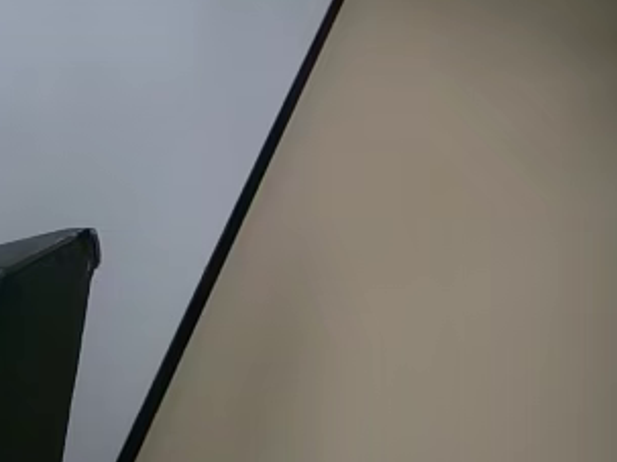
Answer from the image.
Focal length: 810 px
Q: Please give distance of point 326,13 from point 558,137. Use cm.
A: 10.0 cm
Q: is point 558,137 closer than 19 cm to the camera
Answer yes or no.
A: No
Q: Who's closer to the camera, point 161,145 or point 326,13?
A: Point 161,145
